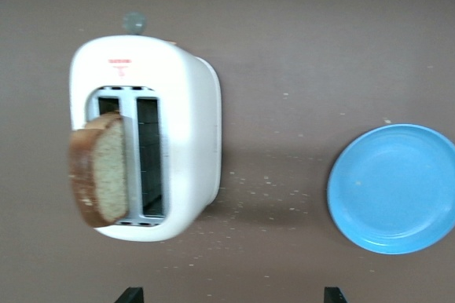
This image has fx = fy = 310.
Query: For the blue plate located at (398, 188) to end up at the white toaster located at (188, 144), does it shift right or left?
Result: Left.
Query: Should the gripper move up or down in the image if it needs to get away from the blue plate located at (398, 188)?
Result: Down.
